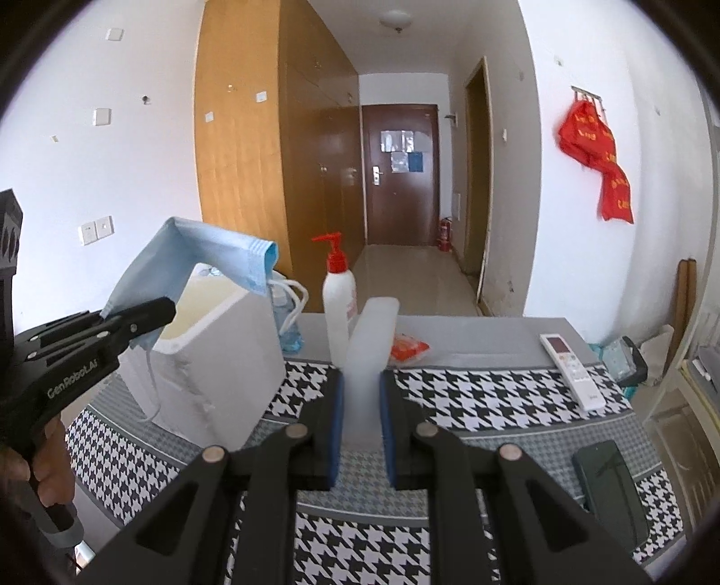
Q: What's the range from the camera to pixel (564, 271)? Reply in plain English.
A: Roughly 111.9 cm.
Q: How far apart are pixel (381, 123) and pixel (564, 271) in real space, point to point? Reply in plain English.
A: Close to 311.2 cm.
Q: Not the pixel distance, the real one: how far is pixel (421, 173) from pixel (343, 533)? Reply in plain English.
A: It's about 382.4 cm.
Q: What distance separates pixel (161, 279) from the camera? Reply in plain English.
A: Around 15.6 cm.
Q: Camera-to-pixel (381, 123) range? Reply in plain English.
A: I'd estimate 310.7 cm.
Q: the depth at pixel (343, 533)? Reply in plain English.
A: It's roughly 19.3 cm from the lens.
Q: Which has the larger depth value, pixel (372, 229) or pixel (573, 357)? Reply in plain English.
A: That would be pixel (372, 229).
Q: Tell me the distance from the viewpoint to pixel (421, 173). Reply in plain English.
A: The depth is 334.5 cm.
